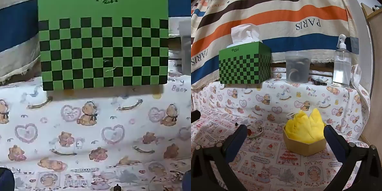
[request] Give me the range from the camera to pixel (181,118). Give it in mm.
[reply] Judging by eye, pixel (181,118) is 311 mm from the camera.
[request] Estimate how far from the lens pixel (99,107) is. Give it in mm.
[reply] The scene depth at pixel (99,107) is 291 mm.
[request] For this image, is pixel (33,120) less than 500 mm away from the camera? Return a boolean.
[reply] True
[request] What's the camera depth reading for pixel (121,51)? Give it in mm.
[reply] The depth of pixel (121,51) is 255 mm.
